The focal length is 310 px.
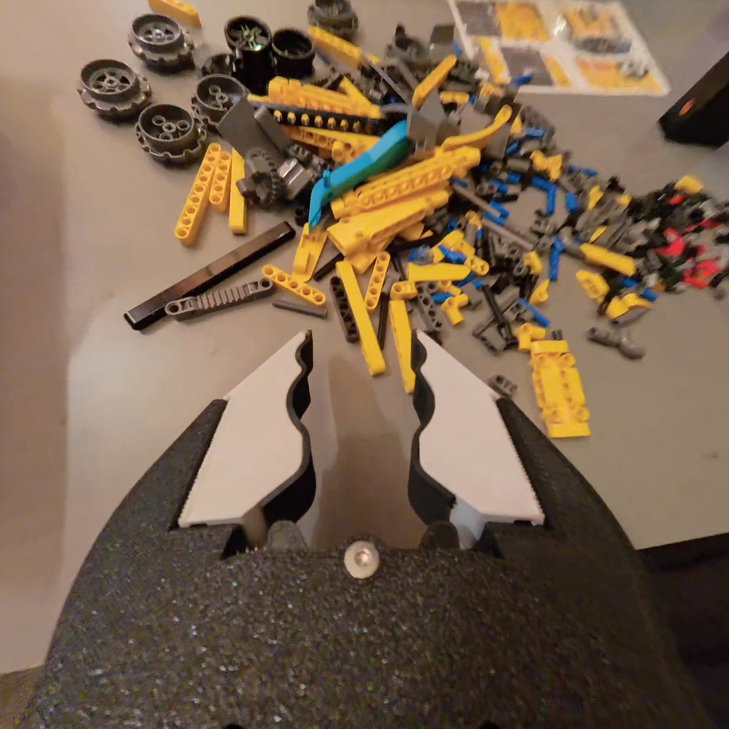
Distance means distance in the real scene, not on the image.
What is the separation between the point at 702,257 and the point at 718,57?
0.276 m

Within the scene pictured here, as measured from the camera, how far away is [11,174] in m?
0.175

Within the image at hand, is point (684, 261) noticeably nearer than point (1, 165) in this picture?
No

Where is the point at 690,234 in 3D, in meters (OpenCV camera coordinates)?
(0.244, -0.098, 0.229)

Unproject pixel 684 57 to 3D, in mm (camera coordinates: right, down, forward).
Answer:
(320, -307, 306)

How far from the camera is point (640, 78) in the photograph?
0.940 ft

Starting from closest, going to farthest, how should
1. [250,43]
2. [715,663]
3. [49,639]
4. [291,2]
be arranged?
[49,639]
[715,663]
[250,43]
[291,2]

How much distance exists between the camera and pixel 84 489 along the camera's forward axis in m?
0.139

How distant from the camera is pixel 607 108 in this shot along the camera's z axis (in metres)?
0.267

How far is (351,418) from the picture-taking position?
164 millimetres

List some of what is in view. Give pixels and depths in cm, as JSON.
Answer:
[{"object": "black bar", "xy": [209, 276], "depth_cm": 16.7}, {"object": "teal lever", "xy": [355, 169], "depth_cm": 17.9}, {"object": "grey rack", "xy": [221, 302], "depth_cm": 16.4}]

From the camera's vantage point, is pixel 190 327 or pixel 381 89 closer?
pixel 190 327

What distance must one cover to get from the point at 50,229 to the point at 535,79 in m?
0.378

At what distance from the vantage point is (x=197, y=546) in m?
0.057

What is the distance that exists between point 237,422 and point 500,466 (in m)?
0.069

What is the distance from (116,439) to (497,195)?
275mm

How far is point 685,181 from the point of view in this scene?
0.242 metres

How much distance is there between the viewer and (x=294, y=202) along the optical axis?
196mm
